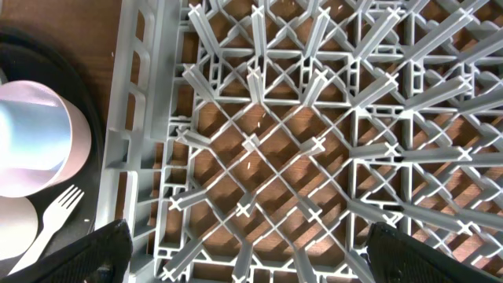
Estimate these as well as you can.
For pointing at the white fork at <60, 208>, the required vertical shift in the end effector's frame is down.
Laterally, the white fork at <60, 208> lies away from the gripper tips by 0.225 m left.
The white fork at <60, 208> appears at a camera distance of 0.299 m.
